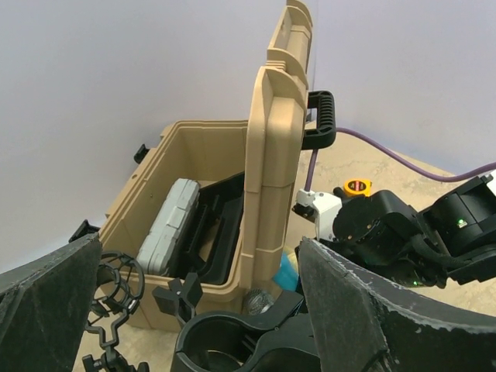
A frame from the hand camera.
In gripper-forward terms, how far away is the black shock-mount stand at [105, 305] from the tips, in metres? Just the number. 0.080
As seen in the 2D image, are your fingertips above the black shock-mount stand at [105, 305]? yes
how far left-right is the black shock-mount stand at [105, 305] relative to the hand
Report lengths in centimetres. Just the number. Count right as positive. -12.8
